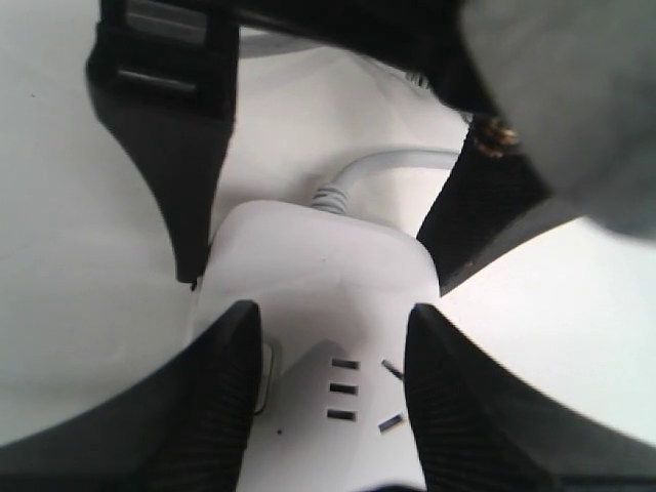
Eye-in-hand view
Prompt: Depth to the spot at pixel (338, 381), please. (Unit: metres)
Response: 0.134 m.

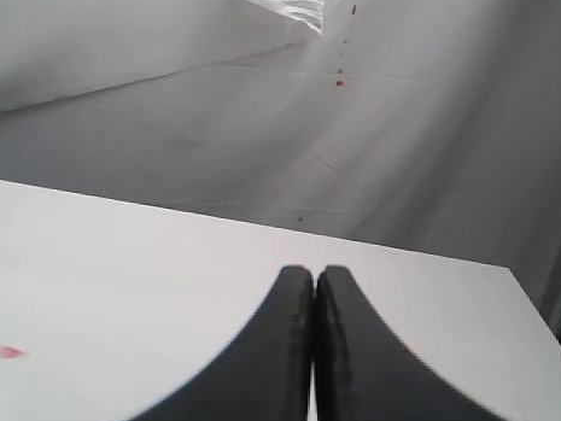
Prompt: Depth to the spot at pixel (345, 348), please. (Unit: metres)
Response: 0.085 m.

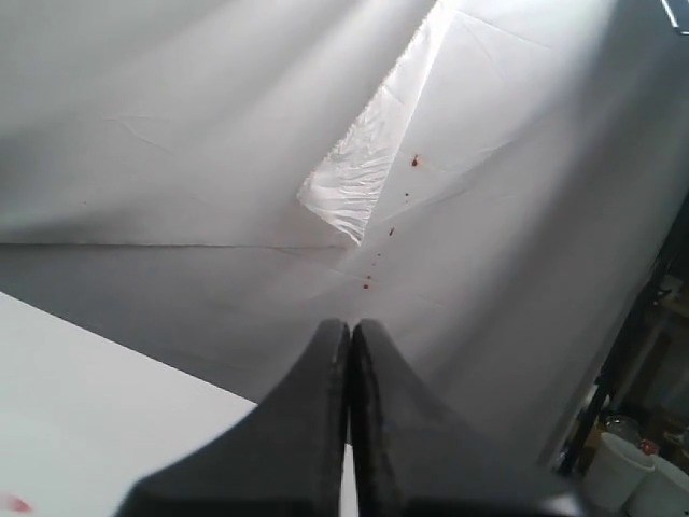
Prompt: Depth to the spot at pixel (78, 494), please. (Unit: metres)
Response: 0.462 m.

